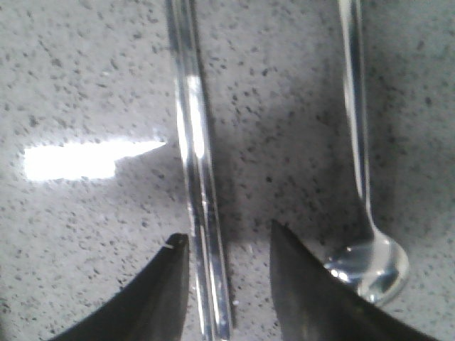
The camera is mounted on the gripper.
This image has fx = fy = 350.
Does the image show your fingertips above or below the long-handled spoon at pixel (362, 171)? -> below
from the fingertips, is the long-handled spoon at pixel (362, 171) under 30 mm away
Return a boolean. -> false
